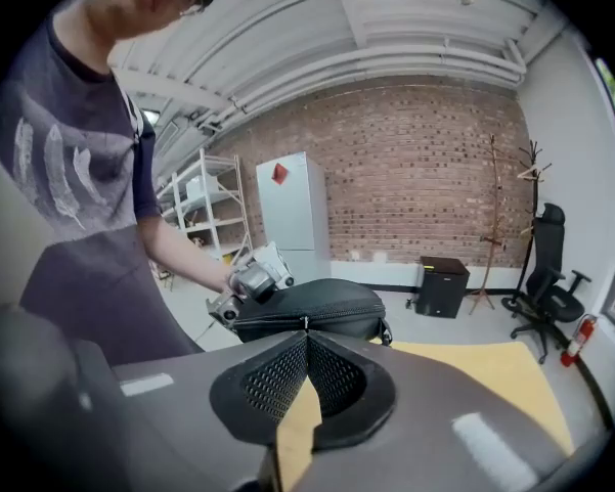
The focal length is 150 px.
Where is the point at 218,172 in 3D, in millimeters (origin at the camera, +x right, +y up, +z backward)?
(-1405, 1181, -2141)

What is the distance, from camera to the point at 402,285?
5.454 feet

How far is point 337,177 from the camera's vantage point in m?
1.69

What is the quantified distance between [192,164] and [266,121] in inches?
72.33

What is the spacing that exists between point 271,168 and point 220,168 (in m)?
1.30

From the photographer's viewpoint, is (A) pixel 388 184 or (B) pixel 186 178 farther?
(B) pixel 186 178

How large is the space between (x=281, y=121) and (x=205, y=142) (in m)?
1.47

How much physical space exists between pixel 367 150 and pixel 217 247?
211.2cm

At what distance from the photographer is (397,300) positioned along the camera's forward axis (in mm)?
1541

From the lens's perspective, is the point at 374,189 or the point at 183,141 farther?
the point at 183,141

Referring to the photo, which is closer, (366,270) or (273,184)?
(273,184)

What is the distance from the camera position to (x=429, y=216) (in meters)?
1.39

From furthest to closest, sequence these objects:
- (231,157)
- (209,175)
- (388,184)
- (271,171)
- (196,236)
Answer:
1. (196,236)
2. (231,157)
3. (209,175)
4. (388,184)
5. (271,171)

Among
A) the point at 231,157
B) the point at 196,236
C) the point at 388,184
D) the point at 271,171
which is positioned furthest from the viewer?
the point at 196,236

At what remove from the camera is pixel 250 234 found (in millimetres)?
2380

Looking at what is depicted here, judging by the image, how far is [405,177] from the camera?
139.5 cm

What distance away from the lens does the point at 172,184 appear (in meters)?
1.98

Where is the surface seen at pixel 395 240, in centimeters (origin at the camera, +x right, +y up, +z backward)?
(99.1, 6.5, -160.4)

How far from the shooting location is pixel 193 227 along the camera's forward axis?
1.95 m

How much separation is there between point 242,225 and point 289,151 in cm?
134.0

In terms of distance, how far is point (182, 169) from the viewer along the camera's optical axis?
2648 millimetres

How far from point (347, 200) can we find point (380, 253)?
2.359ft

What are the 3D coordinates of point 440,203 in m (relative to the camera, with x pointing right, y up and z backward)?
(1.392, 0.469, -1.303)
